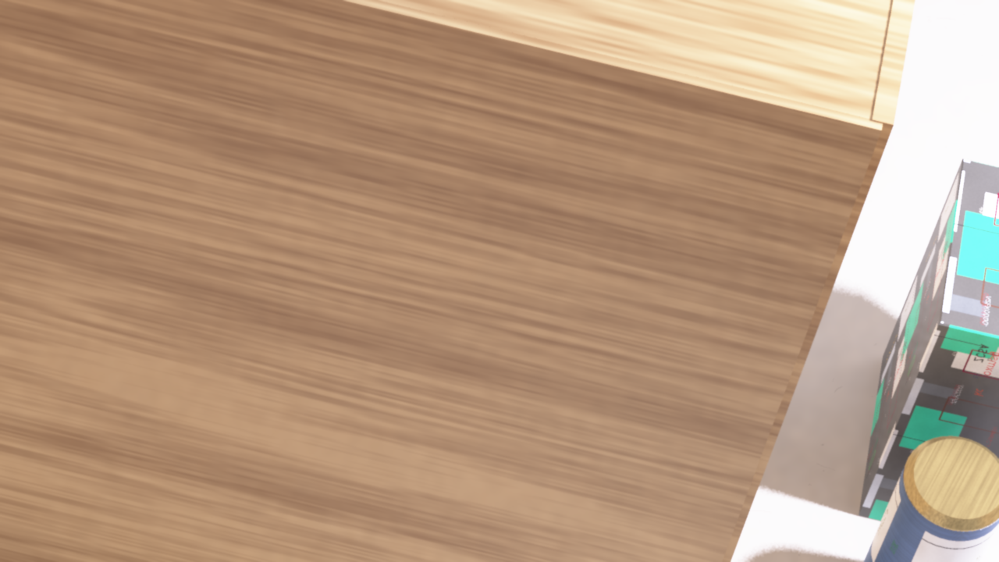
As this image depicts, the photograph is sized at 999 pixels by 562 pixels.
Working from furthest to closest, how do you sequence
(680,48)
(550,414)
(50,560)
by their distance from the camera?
(50,560) → (550,414) → (680,48)

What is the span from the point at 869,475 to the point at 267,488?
383 millimetres

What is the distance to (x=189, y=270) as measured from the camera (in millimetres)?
1641

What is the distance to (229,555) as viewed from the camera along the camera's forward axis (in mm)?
1826

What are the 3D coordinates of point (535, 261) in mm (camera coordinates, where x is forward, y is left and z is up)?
(1587, -15, 8)

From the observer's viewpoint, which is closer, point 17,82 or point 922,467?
point 17,82

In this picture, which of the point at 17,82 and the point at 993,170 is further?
the point at 993,170

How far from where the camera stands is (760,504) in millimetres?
2020

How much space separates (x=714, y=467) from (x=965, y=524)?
231 mm

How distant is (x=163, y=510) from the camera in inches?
71.03

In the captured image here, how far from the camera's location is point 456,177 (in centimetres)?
155.1

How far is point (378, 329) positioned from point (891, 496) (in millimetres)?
375

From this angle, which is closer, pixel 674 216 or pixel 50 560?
pixel 674 216

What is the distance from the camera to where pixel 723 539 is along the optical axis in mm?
1731

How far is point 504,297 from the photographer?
1612 mm

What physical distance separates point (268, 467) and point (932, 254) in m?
0.395

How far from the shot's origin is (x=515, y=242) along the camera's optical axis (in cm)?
157.9

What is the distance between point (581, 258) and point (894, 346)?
493mm

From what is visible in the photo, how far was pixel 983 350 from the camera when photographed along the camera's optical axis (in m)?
1.883

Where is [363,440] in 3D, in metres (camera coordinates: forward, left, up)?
(1.722, 0.060, -0.070)

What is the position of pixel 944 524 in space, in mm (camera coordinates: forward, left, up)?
(1873, -213, -116)

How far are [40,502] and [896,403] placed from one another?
0.442 metres

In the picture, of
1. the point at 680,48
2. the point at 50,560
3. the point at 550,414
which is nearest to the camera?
the point at 680,48
